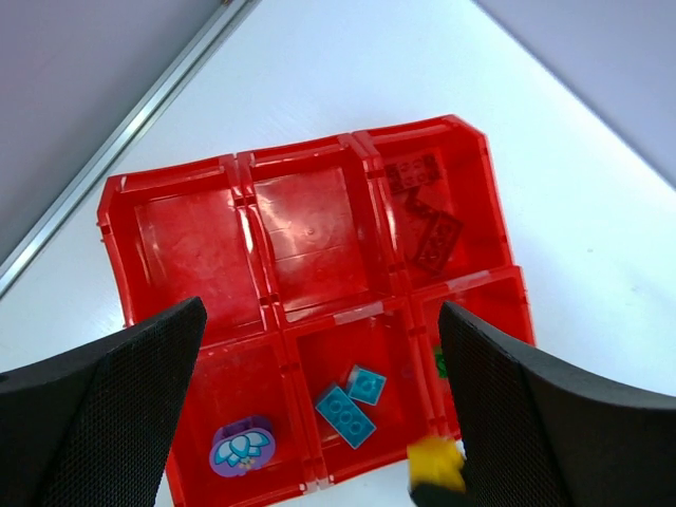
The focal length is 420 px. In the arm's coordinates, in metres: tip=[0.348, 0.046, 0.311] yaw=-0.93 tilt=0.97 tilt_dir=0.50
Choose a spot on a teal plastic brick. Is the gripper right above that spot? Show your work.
Teal plastic brick: at (334, 406)
Spot straight below the gripper: (280, 293)
Gap right in the picture ≈ 0.061 m
Gap up in the picture ≈ -0.118 m
Picture right, in the arm's axes = (cos(yaw), sin(yaw)) = (cos(-0.93), sin(-0.93)) = (0.598, -0.802)
Picture up, in the arm's axes = (-sin(yaw), cos(yaw)) = (0.802, 0.598)
Move = gap right × picture right + gap up × picture up = 0.061 × (0.598, -0.802) + (-0.118) × (0.802, 0.598) = (-0.058, -0.119) m
Target = tip + move = (0.348, 0.046) + (-0.058, -0.119) = (0.290, -0.073) m
Distance to move = √((-0.058)² + (-0.119)²) = 0.132 m
Lined up (within 0.02 m)? 0.132 ≥ 0.02, so no
